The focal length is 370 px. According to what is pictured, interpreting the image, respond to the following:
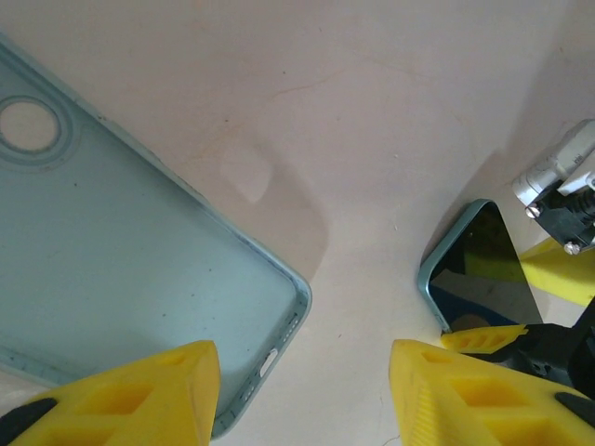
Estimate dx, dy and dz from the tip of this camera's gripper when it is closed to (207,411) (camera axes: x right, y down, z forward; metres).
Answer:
(-0.023, 0.009, -0.009)

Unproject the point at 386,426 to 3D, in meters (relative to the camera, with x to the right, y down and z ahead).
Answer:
(0.049, 0.114, 0.203)

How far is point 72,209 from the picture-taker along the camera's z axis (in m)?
0.111

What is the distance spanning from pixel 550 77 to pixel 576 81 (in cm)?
3.8

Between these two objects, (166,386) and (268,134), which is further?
(268,134)

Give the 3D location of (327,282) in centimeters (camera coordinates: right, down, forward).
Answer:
(1.4, 2.8, 17.0)

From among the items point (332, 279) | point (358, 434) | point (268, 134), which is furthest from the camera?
point (358, 434)

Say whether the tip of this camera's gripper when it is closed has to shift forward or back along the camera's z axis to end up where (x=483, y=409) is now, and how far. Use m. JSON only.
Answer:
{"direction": "back", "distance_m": 0.035}

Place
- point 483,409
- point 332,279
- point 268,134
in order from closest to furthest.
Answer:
1. point 483,409
2. point 268,134
3. point 332,279

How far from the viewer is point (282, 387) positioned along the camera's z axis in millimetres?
164

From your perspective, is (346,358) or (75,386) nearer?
(75,386)

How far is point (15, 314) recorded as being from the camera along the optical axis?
4.15 inches

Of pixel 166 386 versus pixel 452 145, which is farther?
pixel 452 145

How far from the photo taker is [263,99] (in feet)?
0.470

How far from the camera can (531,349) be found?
15.3 cm

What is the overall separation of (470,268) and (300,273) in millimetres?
114

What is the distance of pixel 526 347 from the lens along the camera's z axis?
15.5 centimetres

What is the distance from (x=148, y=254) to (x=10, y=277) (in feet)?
0.124

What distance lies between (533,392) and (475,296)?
171mm

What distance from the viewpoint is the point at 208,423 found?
0.281 feet

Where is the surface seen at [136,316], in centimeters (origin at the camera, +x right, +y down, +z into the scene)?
(-5.5, 3.2, 12.3)

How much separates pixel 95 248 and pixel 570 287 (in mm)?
255

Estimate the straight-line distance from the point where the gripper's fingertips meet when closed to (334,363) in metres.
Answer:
0.092

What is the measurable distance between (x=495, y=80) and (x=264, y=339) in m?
0.200

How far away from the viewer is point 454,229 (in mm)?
210

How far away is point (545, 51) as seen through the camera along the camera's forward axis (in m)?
0.242

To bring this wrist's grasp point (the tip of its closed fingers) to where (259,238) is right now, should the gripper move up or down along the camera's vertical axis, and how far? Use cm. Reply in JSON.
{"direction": "up", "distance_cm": 2.8}
